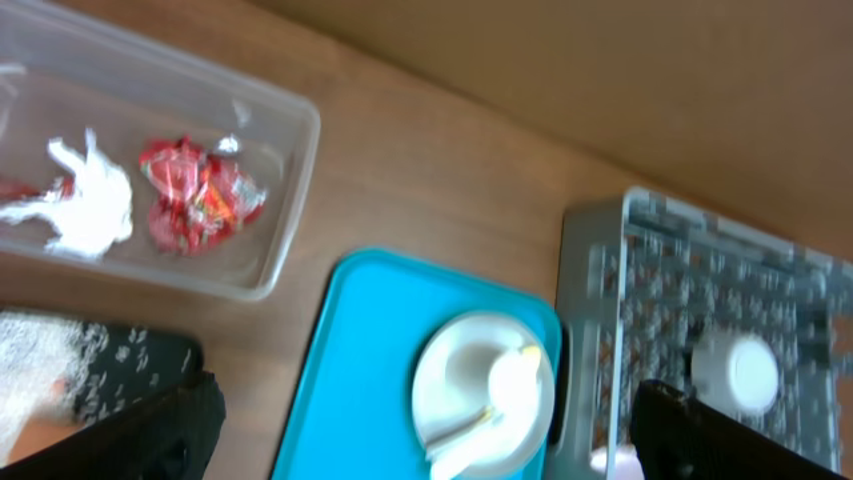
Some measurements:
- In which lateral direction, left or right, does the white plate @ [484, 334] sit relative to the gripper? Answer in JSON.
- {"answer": "right"}
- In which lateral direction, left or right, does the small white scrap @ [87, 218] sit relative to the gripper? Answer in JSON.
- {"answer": "left"}
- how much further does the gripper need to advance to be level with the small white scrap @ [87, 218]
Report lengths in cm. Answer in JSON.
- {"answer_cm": 26.5}
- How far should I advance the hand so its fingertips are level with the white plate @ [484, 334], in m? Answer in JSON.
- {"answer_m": 0.347}
